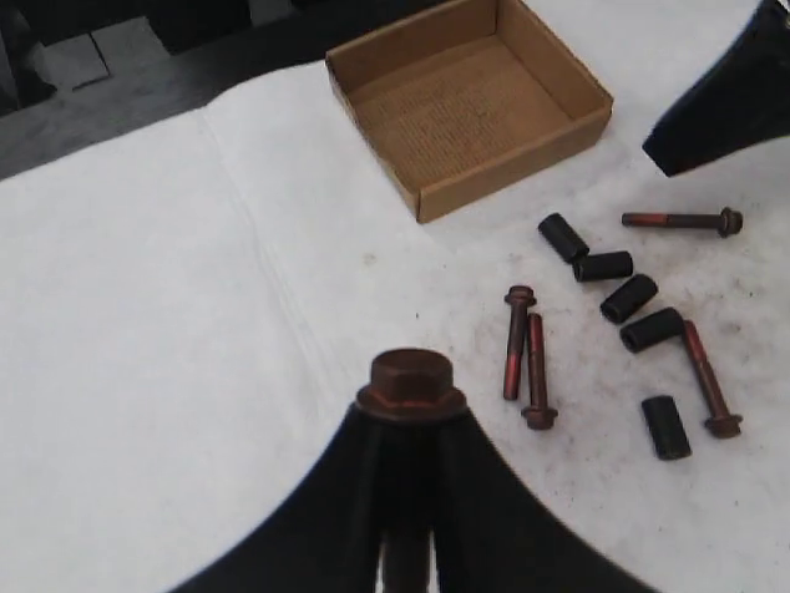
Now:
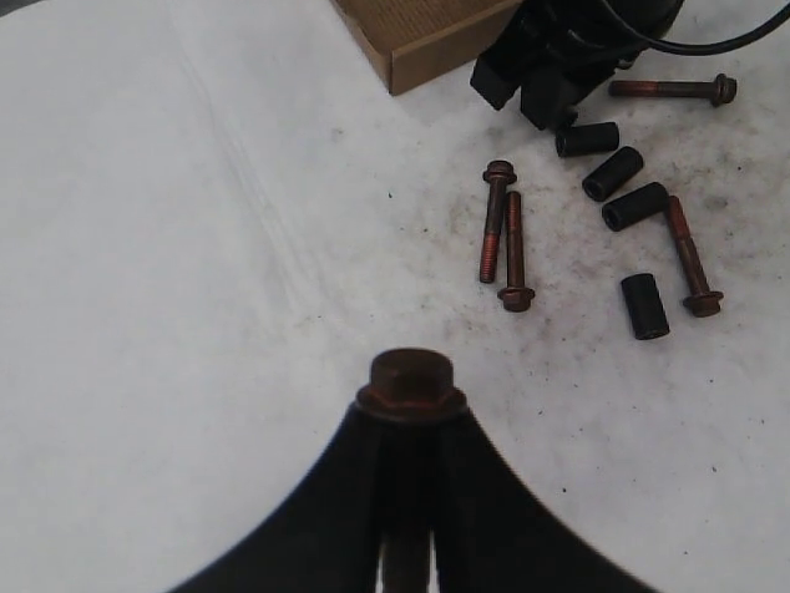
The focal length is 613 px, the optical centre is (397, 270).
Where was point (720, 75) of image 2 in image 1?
[726, 208]
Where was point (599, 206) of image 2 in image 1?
[617, 328]
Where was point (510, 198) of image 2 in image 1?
[531, 320]
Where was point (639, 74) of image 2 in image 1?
[650, 207]
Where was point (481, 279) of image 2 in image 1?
[505, 397]
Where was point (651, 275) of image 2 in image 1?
[670, 397]
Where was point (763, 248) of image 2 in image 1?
[779, 372]
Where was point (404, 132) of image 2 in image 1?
[432, 258]
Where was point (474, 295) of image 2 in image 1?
[498, 413]
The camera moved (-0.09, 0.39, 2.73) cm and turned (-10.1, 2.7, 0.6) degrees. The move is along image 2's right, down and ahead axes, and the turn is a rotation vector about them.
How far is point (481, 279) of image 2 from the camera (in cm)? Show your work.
Same point in image 1: (505, 397)
Lens distortion: small
Corrected for the turn = (505, 397) rotated by (10.1, -2.7, -0.6) degrees = (474, 286)
Disparity in x = 474 − 481 = -7 px, too small to triangulate
Depth by eye ≈ 34.6 cm
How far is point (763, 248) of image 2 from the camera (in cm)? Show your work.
Same point in image 1: (779, 372)
Lens distortion: small
Corrected for the turn = (779, 372) rotated by (10.1, -2.7, -0.6) degrees = (736, 258)
Disparity in x = 736 − 763 = -27 px
Pixels from centre = 736 − 397 = 339 px
Depth = (focal length × move right − pixels from centre × move ahead) / disparity = (613 × (-0.09) − 339 × 2.73) / (-27) = (-55.17 − 925.47) / (-27) = -980.64 / (-27) = 36.3 cm
